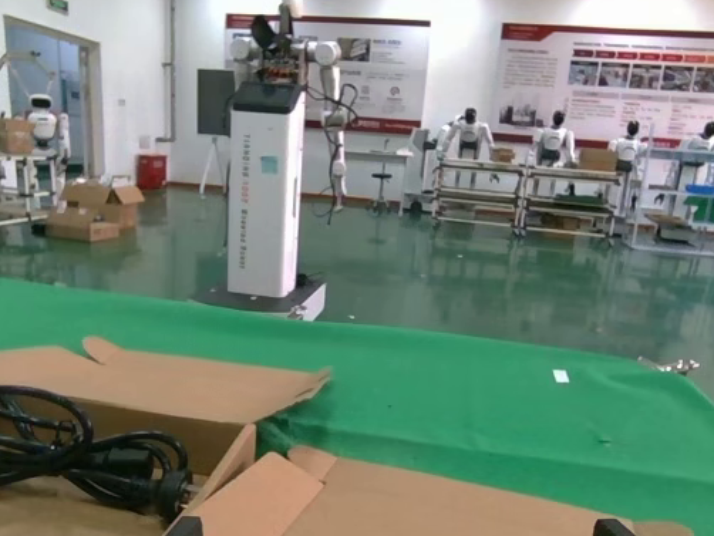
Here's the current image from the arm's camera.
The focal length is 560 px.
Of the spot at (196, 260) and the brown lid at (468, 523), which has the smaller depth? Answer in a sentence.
Looking at the spot at (196, 260) and the brown lid at (468, 523), what sits nearer the lens is the brown lid at (468, 523).
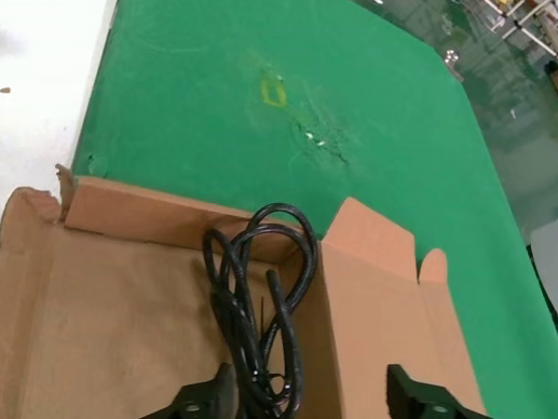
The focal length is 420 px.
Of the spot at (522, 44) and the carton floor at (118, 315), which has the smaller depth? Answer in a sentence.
Looking at the spot at (522, 44) and the carton floor at (118, 315), what sits nearer the lens is the carton floor at (118, 315).
